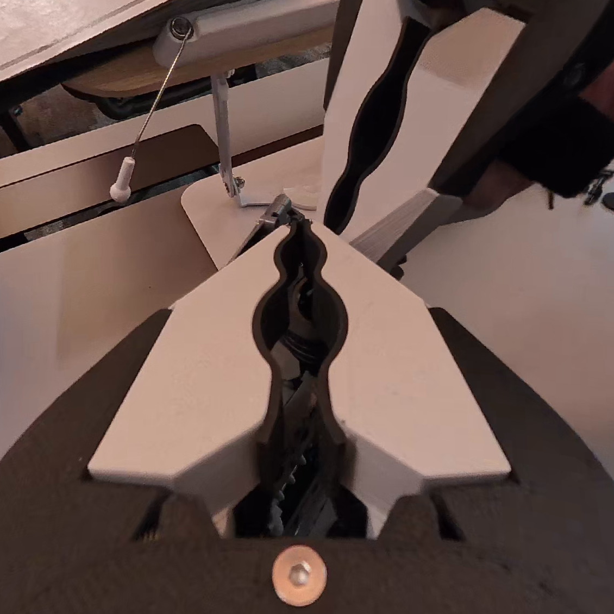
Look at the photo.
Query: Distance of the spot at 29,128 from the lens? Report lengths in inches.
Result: Along the camera's viewing axis, the spot at 29,128 is 81.8 inches out.
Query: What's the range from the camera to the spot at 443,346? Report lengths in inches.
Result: The depth of the spot at 443,346 is 3.4 inches.
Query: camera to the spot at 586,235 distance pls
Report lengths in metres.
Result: In camera coordinates, the spot at 586,235 has a depth of 0.342 metres.
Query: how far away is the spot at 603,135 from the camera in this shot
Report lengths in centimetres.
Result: Along the camera's viewing axis, the spot at 603,135 is 10.8 centimetres out.
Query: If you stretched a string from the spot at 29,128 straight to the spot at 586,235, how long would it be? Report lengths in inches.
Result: Straight-line distance, the spot at 29,128 to the spot at 586,235: 98.2 inches.
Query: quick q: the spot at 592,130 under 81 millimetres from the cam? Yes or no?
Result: No.
